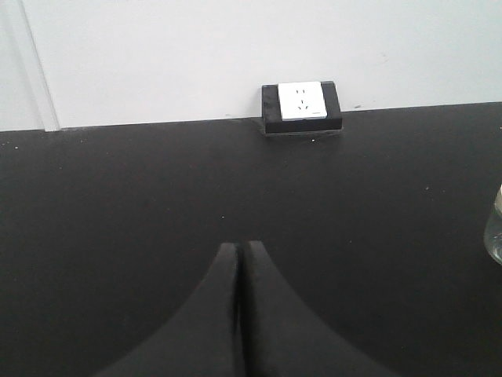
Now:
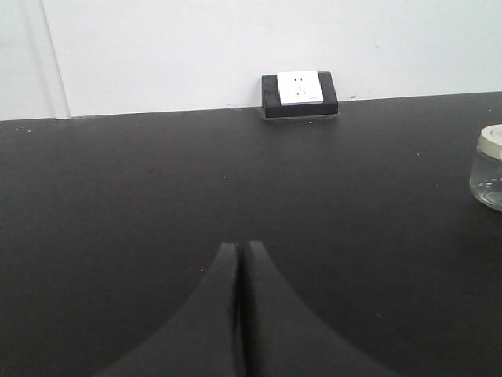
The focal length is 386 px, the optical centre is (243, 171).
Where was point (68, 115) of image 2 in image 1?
[57, 126]
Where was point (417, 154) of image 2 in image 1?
[426, 187]
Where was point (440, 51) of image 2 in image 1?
[451, 60]
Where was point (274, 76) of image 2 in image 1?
[275, 87]
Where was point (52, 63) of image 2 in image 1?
[38, 73]
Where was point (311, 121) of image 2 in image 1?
[313, 139]
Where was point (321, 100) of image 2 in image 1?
[324, 115]
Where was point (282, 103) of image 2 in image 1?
[284, 118]
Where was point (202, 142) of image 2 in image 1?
[199, 166]
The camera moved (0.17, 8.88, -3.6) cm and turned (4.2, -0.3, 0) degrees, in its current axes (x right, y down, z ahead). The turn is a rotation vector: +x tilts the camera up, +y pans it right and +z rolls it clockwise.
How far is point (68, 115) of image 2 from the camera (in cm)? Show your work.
In image 1: (57, 126)
Lens distortion: small
Without the rotation = (57, 126) rotated by (-4.2, 0.3, 0) degrees = (61, 155)
Parallax in y = 155 - 115 = 40 px
Pixels from centre = 155 - 171 = -16 px
Depth = (focal length * move down - pixels from centre * move ahead) / parallax = (386 * 8.88 - (-16) * (-3.6)) / 40 = (3427.68 - 57.6) / 40 = 3370.08 / 40 = 84.3 cm
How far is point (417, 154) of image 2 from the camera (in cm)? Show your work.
In image 1: (426, 187)
Lens distortion: small
Without the rotation = (426, 187) rotated by (-4.2, 0.3, 0) degrees = (430, 216)
Parallax in y = 216 - 154 = 62 px
Pixels from centre = 216 - 171 = 45 px
Depth = (focal length * move down - pixels from centre * move ahead) / parallax = (386 * 8.88 - 45 * (-3.6)) / 62 = (3427.68 - (-162)) / 62 = 3589.68 / 62 = 57.9 cm
